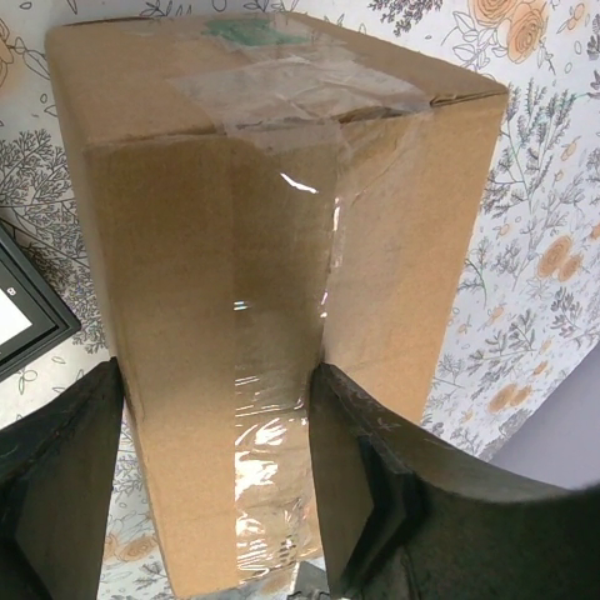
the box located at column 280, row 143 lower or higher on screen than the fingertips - higher
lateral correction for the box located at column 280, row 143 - right
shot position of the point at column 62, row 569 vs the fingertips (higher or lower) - lower
